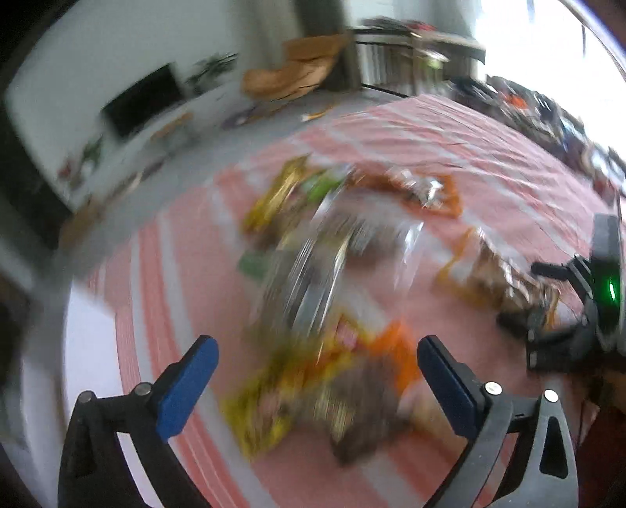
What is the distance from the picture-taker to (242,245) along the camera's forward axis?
310 millimetres

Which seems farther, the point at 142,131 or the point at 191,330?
the point at 142,131

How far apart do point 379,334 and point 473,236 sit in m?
0.172

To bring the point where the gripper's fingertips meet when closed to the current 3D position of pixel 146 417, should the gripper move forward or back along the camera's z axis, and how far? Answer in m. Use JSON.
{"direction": "back", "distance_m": 0.082}

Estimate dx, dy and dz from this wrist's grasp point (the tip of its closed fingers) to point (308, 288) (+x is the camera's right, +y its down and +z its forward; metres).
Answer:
(-0.006, -0.020, 0.055)

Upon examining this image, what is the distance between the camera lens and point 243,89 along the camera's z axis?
138.7cm

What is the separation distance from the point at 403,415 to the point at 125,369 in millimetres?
350

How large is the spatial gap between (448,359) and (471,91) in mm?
953

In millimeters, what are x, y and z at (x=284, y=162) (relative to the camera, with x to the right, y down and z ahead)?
(-56, -190, 399)

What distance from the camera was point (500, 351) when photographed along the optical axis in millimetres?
176

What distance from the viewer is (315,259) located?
0.669 ft

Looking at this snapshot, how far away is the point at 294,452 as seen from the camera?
0.559 ft

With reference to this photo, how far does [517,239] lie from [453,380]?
0.278 m

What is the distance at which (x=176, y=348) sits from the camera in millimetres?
246

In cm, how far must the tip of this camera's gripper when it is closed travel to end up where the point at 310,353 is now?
8.4

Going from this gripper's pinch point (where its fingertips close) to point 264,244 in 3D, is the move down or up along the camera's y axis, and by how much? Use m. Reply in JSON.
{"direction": "up", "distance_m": 0.066}

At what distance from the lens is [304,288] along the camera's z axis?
0.186 m

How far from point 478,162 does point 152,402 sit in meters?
0.486

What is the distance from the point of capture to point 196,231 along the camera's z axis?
34.9 centimetres

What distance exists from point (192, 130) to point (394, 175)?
2414 millimetres

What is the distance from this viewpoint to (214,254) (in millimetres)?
313

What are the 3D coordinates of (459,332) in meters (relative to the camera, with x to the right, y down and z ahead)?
(0.140, 0.062, 0.199)

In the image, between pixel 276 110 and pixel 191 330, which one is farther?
pixel 276 110

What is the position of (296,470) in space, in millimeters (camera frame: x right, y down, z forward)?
(-17, 180, 160)

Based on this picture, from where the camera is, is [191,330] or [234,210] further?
[234,210]

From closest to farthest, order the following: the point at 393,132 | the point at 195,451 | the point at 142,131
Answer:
the point at 195,451 < the point at 393,132 < the point at 142,131

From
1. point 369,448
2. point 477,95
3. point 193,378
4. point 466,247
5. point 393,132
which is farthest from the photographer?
point 477,95
